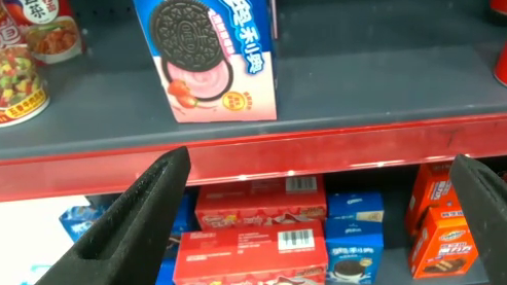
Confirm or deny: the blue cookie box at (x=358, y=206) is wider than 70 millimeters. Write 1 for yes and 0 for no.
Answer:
0
